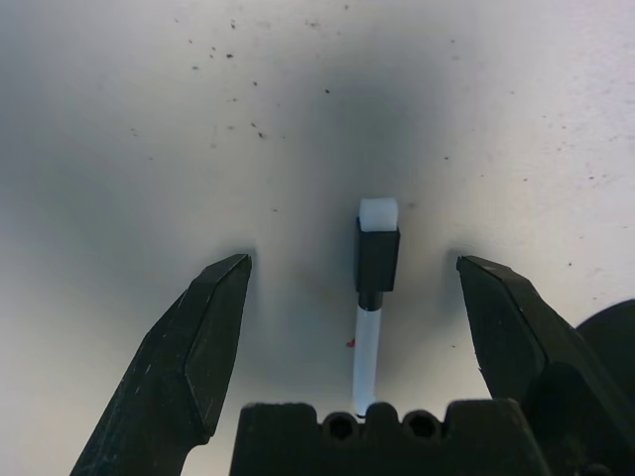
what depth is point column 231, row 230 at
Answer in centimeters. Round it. About 12 centimeters
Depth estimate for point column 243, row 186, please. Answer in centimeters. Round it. About 11 centimeters
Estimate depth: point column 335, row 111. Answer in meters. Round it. About 0.10 meters
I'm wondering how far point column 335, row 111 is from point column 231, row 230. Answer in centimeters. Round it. About 5 centimeters
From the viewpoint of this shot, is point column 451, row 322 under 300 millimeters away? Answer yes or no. Yes
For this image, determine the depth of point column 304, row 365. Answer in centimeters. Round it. About 16 centimeters
